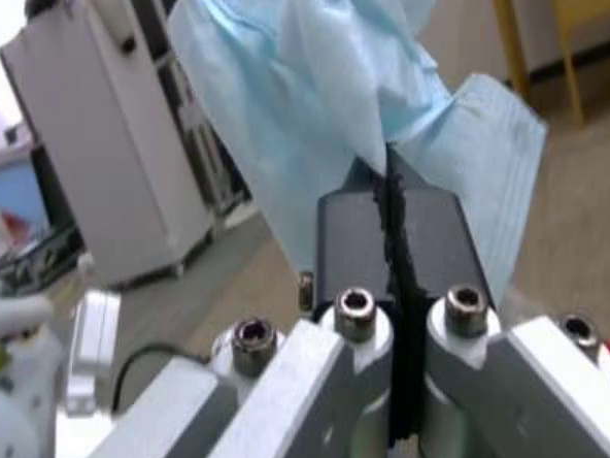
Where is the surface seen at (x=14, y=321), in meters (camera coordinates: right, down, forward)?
(-0.745, 0.176, 1.345)

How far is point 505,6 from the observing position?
1737 mm

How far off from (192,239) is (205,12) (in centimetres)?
224.1

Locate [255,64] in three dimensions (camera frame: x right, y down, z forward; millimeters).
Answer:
(-14, -35, 140)

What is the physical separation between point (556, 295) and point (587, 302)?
0.07 metres

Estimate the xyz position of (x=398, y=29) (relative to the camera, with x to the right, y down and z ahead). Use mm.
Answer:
(25, -41, 133)

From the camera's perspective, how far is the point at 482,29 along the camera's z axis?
6.955ft

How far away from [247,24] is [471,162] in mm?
72

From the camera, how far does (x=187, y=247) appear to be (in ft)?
7.53

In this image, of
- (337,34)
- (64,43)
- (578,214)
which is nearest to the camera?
(337,34)

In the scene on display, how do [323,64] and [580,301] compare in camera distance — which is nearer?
[323,64]

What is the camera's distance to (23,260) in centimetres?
334.3

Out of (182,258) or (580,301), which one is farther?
(182,258)

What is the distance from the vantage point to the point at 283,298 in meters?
1.58

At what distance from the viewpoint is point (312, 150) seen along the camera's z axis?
13.8 centimetres

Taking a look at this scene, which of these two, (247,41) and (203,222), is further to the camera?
(203,222)

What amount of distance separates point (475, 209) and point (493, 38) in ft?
7.29

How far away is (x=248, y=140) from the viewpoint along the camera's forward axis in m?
0.14

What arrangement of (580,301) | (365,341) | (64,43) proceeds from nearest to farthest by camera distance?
(365,341) → (580,301) → (64,43)

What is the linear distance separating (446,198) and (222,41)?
0.235 feet

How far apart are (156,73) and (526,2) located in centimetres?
164.8

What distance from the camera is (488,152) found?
5.15 inches

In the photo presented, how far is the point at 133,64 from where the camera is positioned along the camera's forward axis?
2173 millimetres
